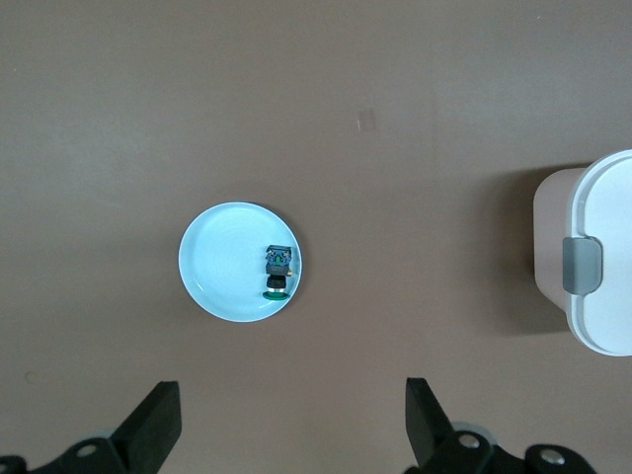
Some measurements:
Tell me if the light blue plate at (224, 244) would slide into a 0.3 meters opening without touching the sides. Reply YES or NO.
YES
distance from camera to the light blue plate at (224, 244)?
57.6 centimeters
